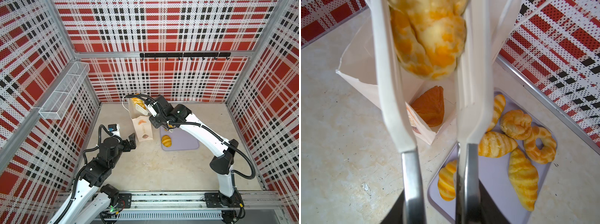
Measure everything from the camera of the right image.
distance the spot at pixel (350, 107) to the fake bread @ (523, 178): 50.5 centimetres
depth of the worktop @ (318, 135): 30.8 centimetres
depth of the spot at pixel (350, 107): 33.8 centimetres
3D distance between the lilac tray @ (493, 174) and the worktop @ (318, 135): 48.7 centimetres
the fake bread @ (523, 178) distance to camera: 34.4 centimetres
